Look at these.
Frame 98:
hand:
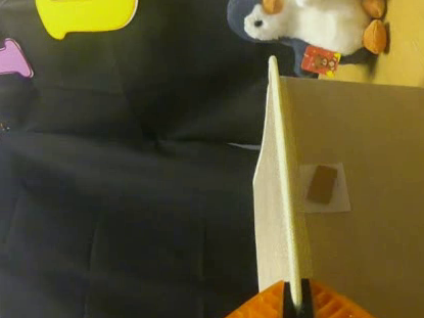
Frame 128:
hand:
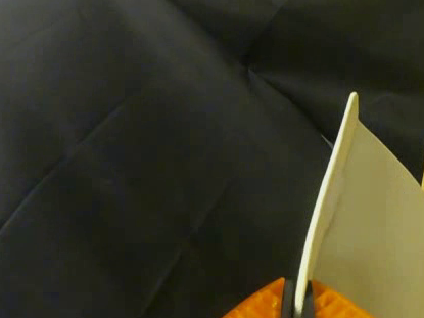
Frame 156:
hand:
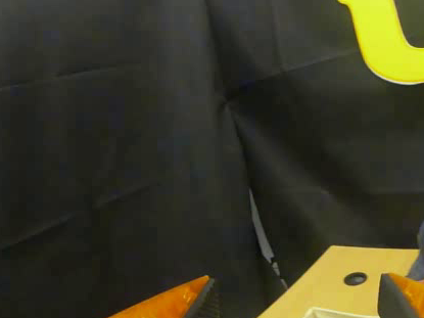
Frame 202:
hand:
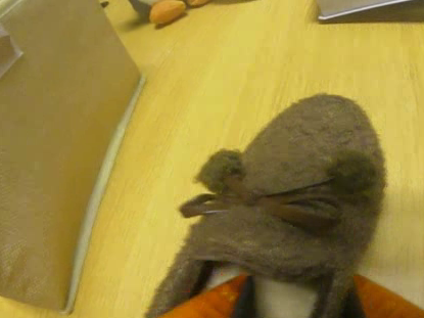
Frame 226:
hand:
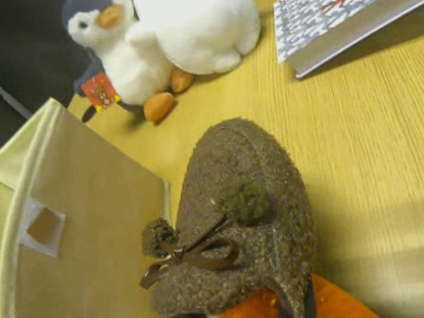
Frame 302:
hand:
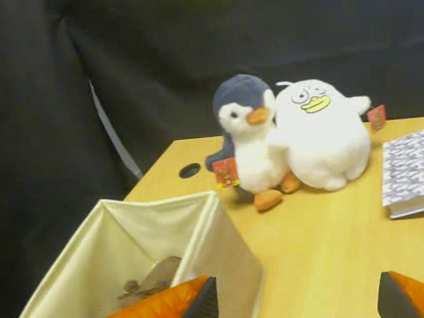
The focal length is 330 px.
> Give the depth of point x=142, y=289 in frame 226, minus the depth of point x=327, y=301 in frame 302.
-89 millimetres
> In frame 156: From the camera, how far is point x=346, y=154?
805 millimetres
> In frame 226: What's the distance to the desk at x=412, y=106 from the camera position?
256 millimetres
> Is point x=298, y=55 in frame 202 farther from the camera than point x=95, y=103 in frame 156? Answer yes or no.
No
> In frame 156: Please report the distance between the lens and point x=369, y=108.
716 millimetres
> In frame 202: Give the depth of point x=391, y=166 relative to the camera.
200 millimetres
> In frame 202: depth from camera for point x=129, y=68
331 millimetres
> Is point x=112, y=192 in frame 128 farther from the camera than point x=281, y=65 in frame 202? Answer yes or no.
Yes
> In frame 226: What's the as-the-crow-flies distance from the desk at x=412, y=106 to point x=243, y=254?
228 millimetres
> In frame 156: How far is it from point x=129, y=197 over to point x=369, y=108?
668 millimetres
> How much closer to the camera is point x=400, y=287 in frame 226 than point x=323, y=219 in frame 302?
284 millimetres
